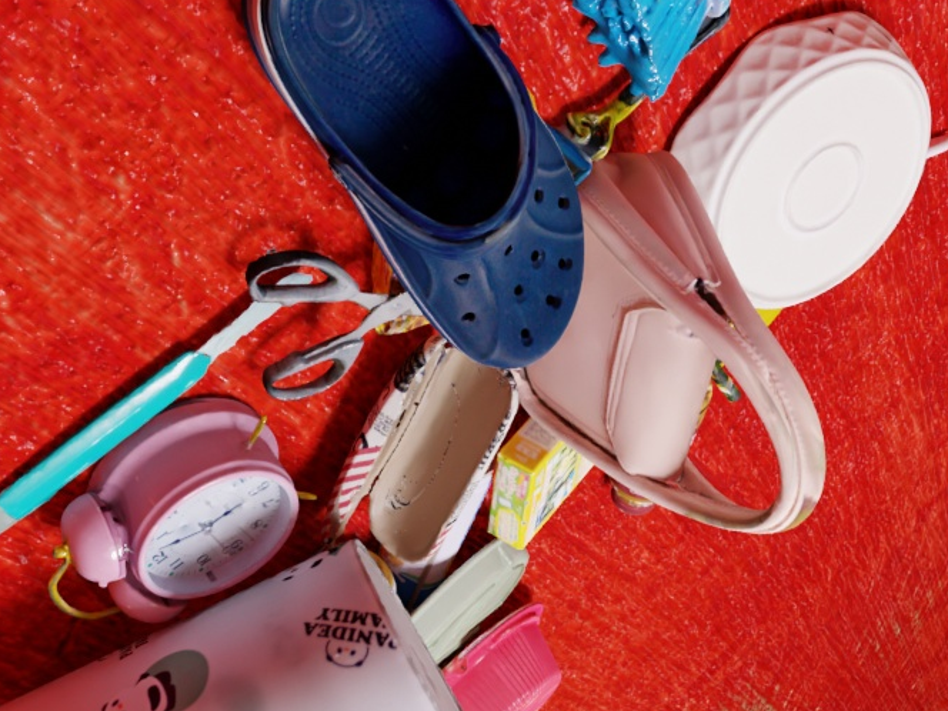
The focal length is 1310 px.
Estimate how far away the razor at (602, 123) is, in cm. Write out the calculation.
Opposite edges: (730, 8), (575, 179)
Physical size across the line of sight ≈ 13.2 cm
Size in pixels = √((730 - 575)² + (179 - 8)²) = 231 px
Distance = focal length × physical size / size in pixels = 1310 × 13.2 / 231 = 74.9 cm
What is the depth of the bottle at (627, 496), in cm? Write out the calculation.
Opposite edges: (715, 387), (609, 495)
Physical size across the line of sight ≈ 11.7 cm
Size in pixels = √((715 - 609)² + (495 - 387)²) = 151 px
Distance = focal length × physical size / size in pixels = 1310 × 11.7 / 151 = 101.5 cm
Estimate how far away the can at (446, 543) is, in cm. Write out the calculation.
Opposite edges: (495, 473), (398, 589)
Physical size across the line of sight ≈ 10.6 cm
Size in pixels = √((495 - 398)² + (589 - 473)²) = 151 px
Distance = focal length × physical size / size in pixels = 1310 × 10.6 / 151 = 92.0 cm
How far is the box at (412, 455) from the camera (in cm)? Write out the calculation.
Opposite edges: (500, 369), (401, 570)
Physical size across the line of sight ≈ 14.2 cm
Size in pixels = √((500 - 401)² + (570 - 369)²) = 224 px
Distance = focal length × physical size / size in pixels = 1310 × 14.2 / 224 = 83.0 cm
